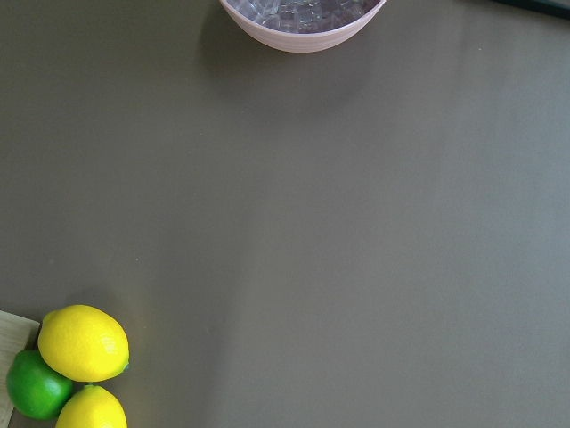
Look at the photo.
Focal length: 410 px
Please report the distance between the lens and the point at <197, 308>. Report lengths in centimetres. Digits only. 44
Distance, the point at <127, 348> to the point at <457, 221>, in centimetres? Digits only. 37
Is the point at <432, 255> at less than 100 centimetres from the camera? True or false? true
